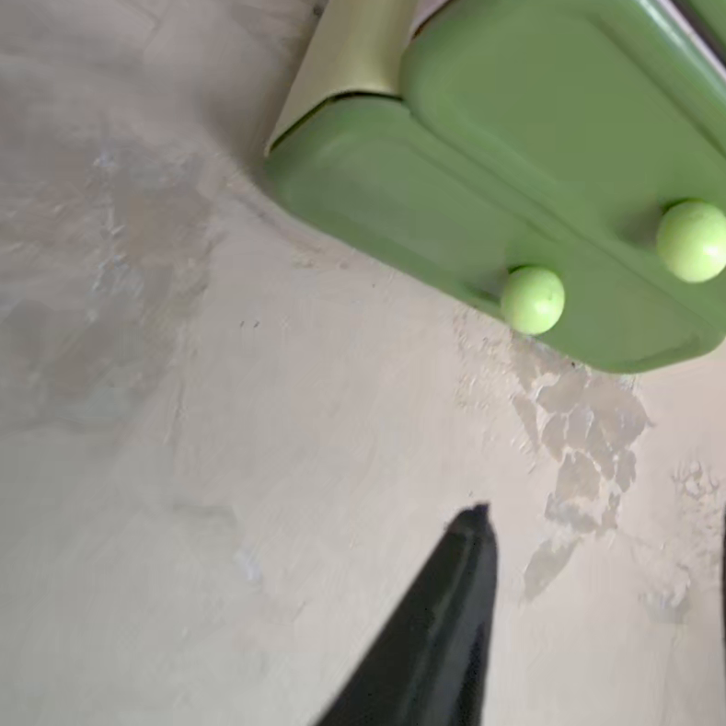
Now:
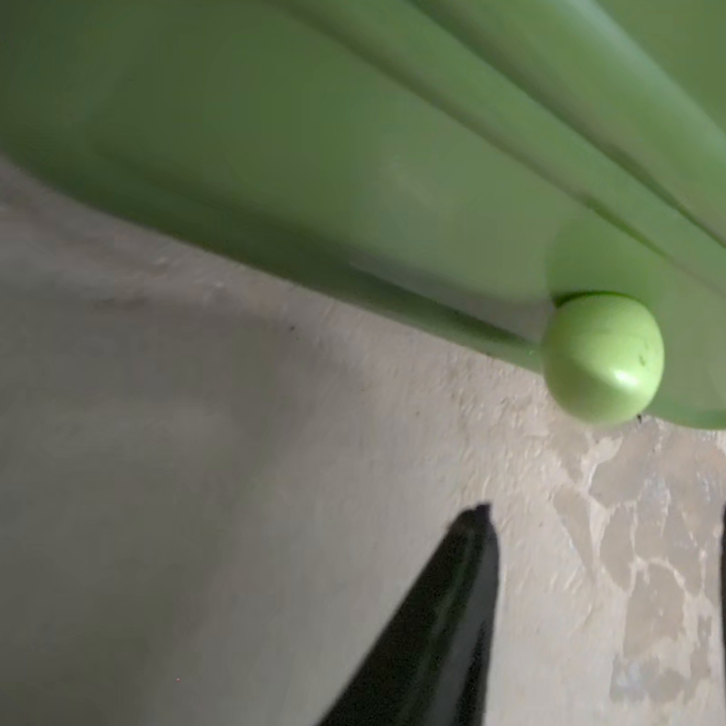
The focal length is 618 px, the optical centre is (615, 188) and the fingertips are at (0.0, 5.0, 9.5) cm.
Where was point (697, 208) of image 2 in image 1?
[577, 228]
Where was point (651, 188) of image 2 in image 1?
[555, 218]
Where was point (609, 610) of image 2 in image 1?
[546, 469]
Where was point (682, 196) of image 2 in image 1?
[570, 221]
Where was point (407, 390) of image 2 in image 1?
[431, 324]
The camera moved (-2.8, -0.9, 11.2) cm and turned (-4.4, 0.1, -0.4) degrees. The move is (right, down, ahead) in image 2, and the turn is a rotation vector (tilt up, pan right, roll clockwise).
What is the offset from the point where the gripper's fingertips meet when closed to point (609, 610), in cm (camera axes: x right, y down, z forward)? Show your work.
Same point in image 1: (546, 469)
Lens distortion: small
Without the rotation = (546, 469) rotated by (4.4, -0.1, 0.4) degrees = (545, 413)
Disparity in y = 413 - 610 = -197 px
Pixels from centre = 413 - 188 = 225 px
Depth = (focal length · move down - pixels from centre · move ahead) / disparity = (618 · (-0.9) - 225 · 11.2) / (-197) = (-556.2 - 2520) / (-197) = -3076.2 / (-197) = 15.6 cm
Right of the camera ≈ -0.1 cm
Down from the camera ≈ 10.0 cm
From the fingertips = (right, down, depth) - fingertips = (-0.1, 10.0, 15.6) - (0.0, 5.0, 9.5) = (-0.1, 5.0, 6.1) cm
Between the fingers? no
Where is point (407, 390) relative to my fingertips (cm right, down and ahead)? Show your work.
Same point in image 1: (431, 324)
Lens distortion: small
Without the rotation = (431, 324) rotated by (4.4, -0.1, 0.4) degrees = (432, 274)
Disparity in y = 274 - 390 = -116 px
Pixels from centre = 274 - 188 = 86 px
Depth = (focal length · move down - pixels from centre · move ahead) / disparity = (618 · (-0.9) - 86 · 11.2) / (-116) = (-556.2 - 963.2) / (-116) = -1519.4 / (-116) = 13.1 cm
Right of the camera ≈ -4.4 cm
Down from the camera ≈ 4.0 cm
From the fingertips = (right, down, depth) - fingertips = (-4.4, 4.0, 13.1) - (0.0, 5.0, 9.5) = (-4.4, -1.0, 3.6) cm
Between the fingers? no
